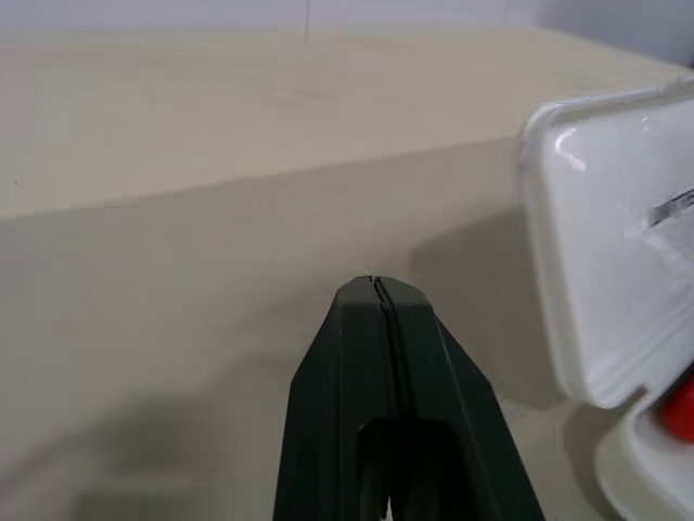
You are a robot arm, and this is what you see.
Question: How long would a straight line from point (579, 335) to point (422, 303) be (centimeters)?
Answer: 6.8 centimeters

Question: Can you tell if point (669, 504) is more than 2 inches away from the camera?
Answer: yep

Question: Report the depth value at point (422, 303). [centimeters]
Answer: 7.7 centimeters

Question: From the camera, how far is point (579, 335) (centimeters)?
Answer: 11.9 centimeters

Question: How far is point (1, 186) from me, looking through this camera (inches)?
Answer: 8.1 inches

